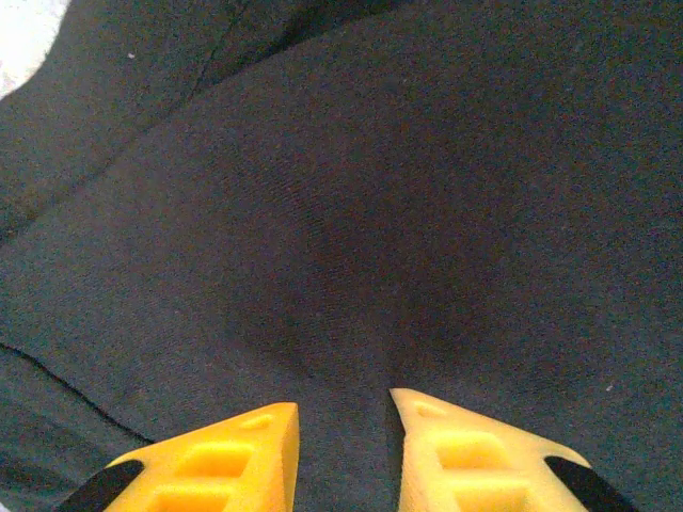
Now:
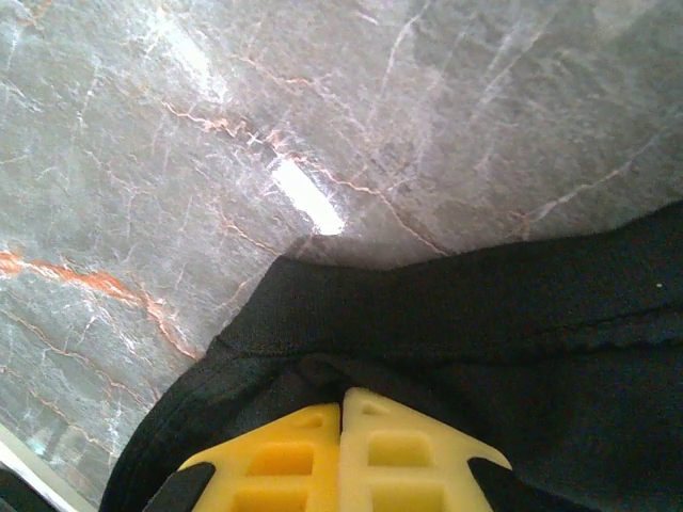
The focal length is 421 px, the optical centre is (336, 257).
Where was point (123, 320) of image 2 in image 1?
out of view
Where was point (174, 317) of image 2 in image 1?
out of view
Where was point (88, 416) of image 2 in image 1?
out of view
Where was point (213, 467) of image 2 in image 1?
on the gripper
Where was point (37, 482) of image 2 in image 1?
out of view
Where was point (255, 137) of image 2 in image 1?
out of view
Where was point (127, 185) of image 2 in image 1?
out of view
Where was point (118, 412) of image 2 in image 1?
out of view
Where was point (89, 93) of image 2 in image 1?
out of view
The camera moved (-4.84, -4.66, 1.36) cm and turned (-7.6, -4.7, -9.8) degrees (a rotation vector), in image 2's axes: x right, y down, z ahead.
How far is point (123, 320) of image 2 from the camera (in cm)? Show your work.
Match in image 1: out of view, so can't triangulate
Depth by eye ≈ 12.2 cm
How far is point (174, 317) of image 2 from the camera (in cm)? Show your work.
Match in image 1: out of view, so can't triangulate
Depth by eye ≈ 11.5 cm
